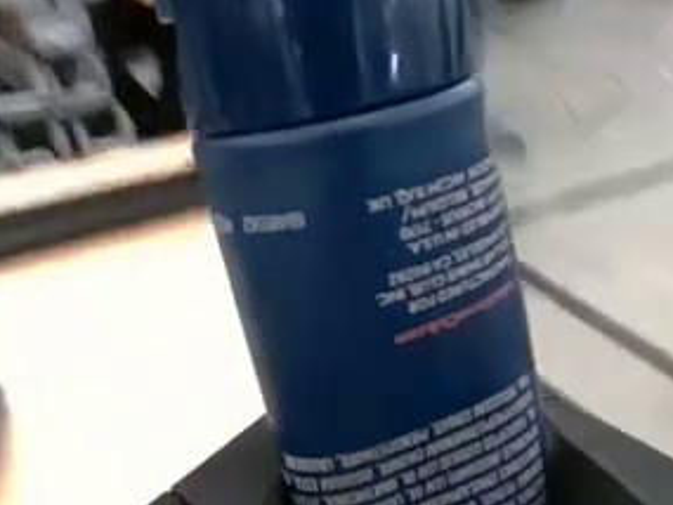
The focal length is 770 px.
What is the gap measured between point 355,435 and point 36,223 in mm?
653

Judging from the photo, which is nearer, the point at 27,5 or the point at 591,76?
the point at 27,5

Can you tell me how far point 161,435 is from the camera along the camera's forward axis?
45.7 cm

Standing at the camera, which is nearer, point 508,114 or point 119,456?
point 119,456

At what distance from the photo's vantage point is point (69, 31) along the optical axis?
2115mm

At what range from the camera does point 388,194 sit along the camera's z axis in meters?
0.071

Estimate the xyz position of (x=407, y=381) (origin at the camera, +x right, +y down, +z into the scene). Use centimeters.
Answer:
(0.7, 1.3, 7.4)

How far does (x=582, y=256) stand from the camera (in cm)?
232.9

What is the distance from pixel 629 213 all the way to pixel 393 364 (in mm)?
2672

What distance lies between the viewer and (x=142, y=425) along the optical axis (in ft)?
1.521

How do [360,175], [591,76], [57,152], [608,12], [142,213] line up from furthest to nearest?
[608,12] > [591,76] > [57,152] > [142,213] > [360,175]

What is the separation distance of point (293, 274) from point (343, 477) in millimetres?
22

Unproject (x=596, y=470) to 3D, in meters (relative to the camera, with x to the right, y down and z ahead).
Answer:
(0.027, 0.023, 0.079)

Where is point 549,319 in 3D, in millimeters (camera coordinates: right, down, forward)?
(567, 181, 2028)

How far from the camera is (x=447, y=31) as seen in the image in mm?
73

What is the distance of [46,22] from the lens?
2.076 meters

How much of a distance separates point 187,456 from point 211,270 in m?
0.214

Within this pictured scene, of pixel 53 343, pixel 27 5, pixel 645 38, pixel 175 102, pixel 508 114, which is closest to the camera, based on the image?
pixel 53 343

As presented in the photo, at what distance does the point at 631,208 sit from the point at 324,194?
106.98 inches

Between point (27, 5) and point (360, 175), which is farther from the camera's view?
point (27, 5)

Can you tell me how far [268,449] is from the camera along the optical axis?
0.273 feet

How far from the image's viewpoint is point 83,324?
561 millimetres

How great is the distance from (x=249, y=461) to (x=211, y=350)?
1.511 feet
